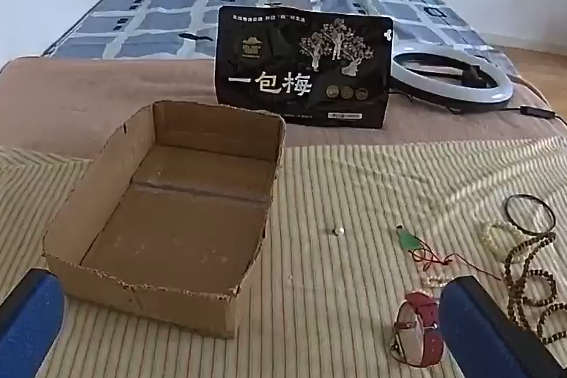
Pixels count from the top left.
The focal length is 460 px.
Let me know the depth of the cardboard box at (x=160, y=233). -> 438 mm
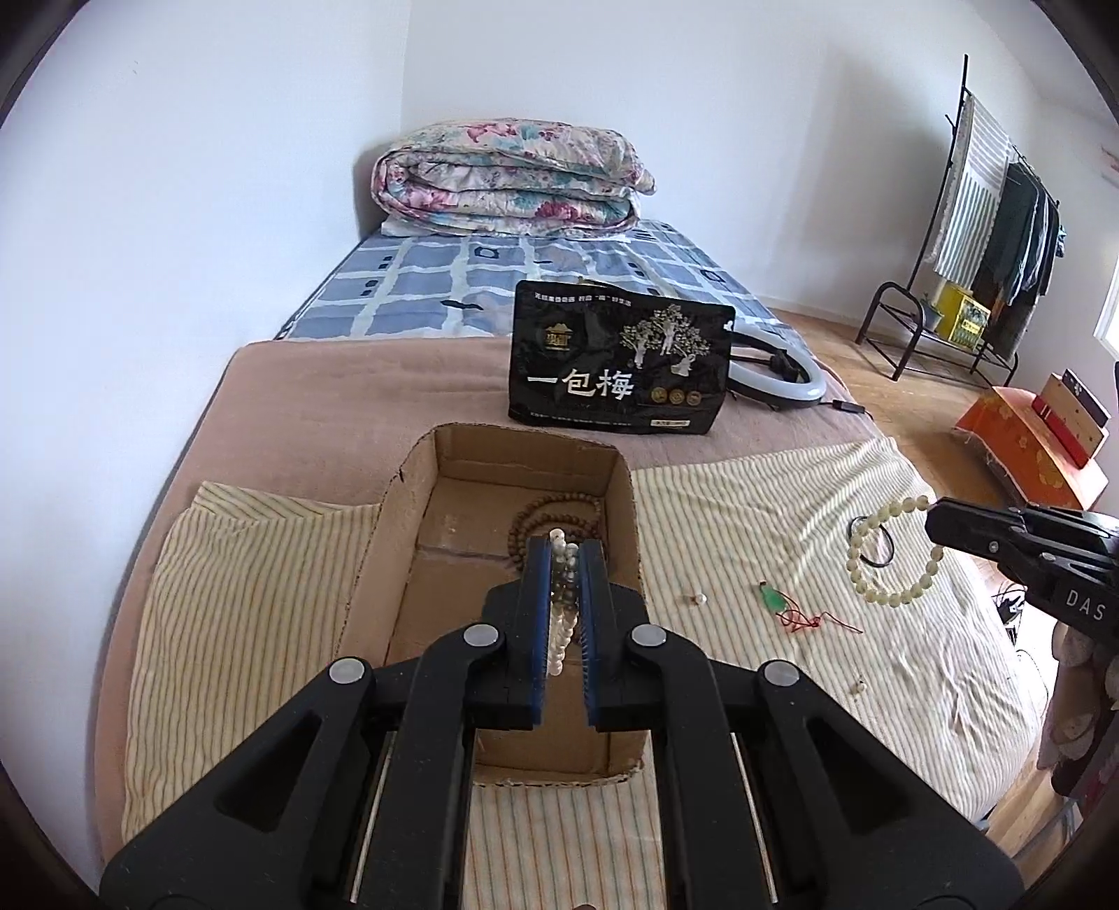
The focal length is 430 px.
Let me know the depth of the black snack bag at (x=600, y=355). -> 435 mm
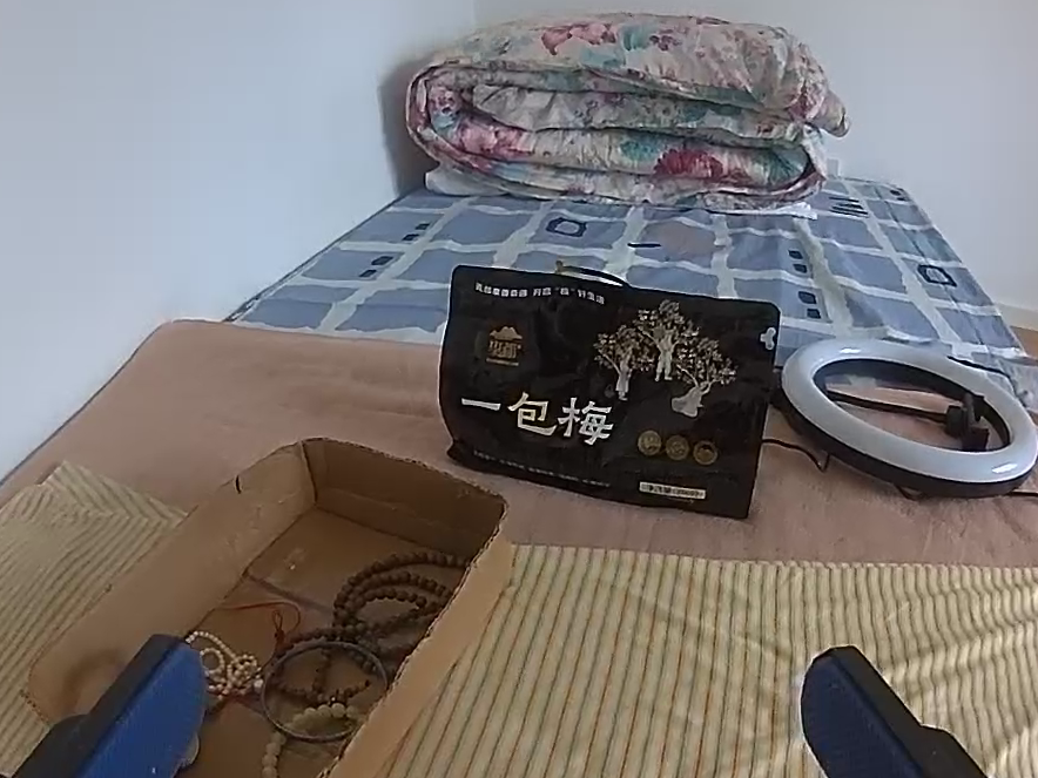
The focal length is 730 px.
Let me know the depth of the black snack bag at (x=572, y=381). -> 504 mm
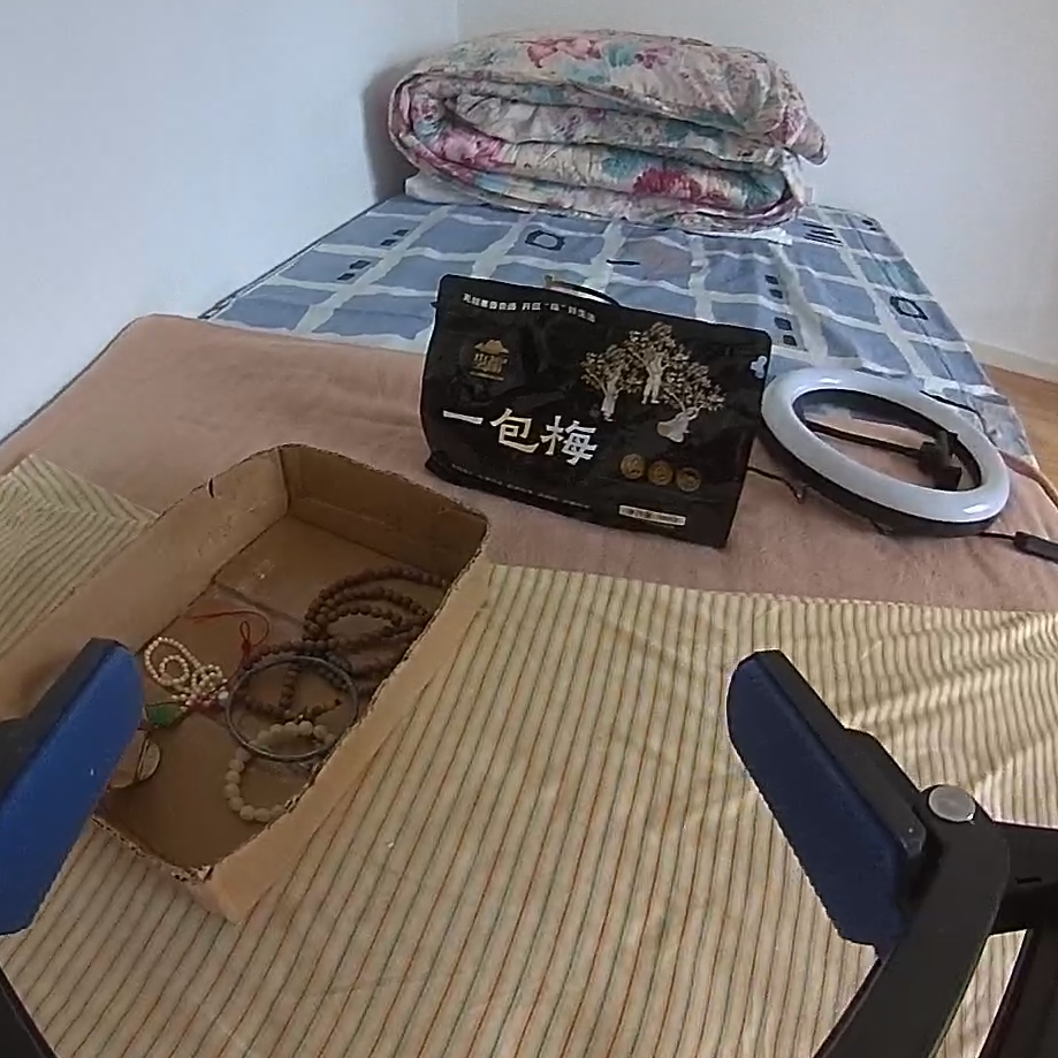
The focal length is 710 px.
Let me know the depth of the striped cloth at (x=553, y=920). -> 259 mm
